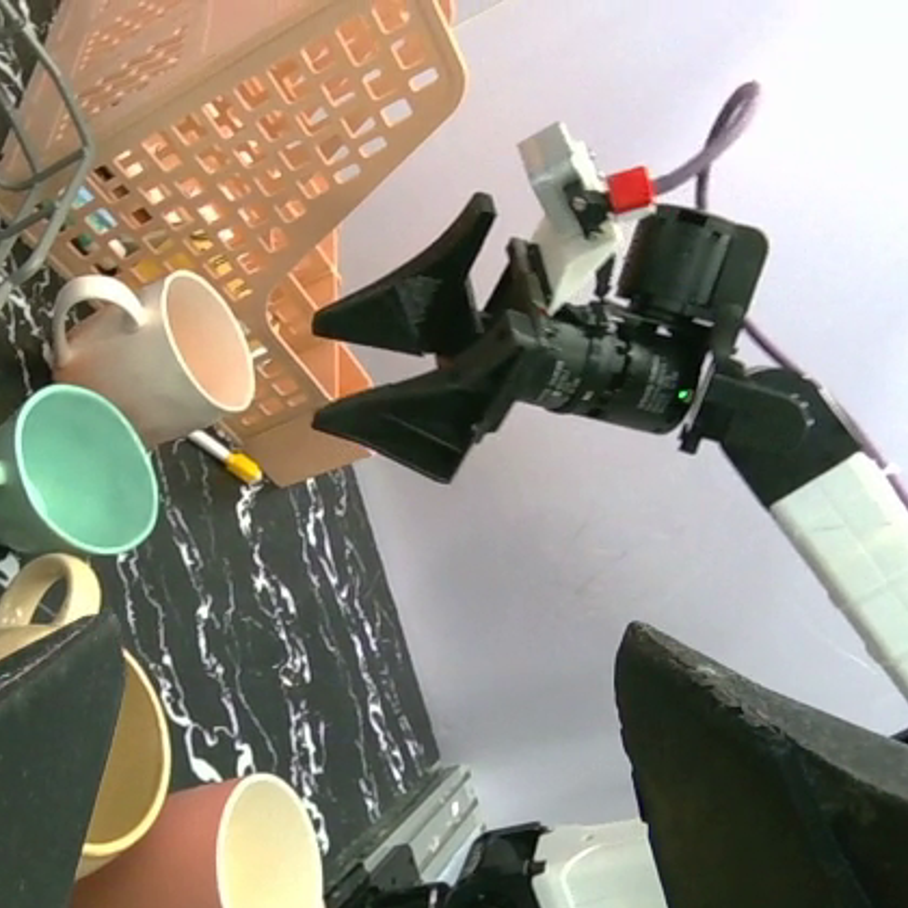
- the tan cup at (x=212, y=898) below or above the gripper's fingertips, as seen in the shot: Below
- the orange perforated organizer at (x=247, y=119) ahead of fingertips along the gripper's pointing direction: 377 millimeters
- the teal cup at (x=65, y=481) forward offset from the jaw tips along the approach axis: 223 millimeters
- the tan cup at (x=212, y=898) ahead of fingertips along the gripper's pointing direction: 20 millimeters
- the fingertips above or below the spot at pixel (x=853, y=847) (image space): Above
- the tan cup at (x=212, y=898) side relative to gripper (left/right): Left
